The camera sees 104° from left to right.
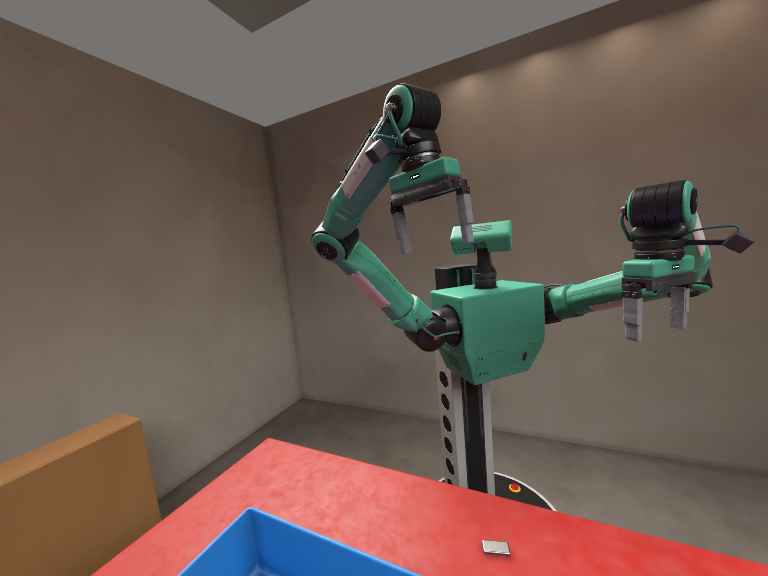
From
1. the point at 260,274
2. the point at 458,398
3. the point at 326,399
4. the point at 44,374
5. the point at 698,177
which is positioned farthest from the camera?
the point at 326,399

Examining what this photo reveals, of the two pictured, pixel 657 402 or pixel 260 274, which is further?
pixel 260 274

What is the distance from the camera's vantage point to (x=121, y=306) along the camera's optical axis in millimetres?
1701

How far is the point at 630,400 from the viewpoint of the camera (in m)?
1.825

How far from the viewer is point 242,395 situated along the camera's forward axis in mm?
2392

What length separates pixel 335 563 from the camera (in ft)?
1.632

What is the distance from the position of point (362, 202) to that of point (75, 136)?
6.216 feet

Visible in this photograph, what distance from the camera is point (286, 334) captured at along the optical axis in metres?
2.840

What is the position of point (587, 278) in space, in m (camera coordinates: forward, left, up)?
(1.823, -1.228, 0.057)

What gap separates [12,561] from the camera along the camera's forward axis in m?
0.940

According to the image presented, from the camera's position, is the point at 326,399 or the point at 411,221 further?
the point at 326,399

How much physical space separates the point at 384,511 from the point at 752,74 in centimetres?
241.2

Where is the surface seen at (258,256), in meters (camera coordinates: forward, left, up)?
(2.571, 1.069, 0.268)

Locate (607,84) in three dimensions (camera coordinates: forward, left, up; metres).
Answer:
(1.646, -1.218, 1.109)

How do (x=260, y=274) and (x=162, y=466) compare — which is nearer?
(x=162, y=466)

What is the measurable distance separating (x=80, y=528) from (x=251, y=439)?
4.377 feet

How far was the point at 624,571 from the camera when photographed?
20.84 inches

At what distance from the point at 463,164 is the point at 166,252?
2.010 metres

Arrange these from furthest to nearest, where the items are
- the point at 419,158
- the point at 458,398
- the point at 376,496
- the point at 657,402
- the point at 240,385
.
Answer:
the point at 240,385
the point at 657,402
the point at 458,398
the point at 376,496
the point at 419,158

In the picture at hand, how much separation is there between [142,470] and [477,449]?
139.1 centimetres

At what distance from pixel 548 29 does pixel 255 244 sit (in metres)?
2.446

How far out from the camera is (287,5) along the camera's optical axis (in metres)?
2.443

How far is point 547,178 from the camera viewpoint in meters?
1.831
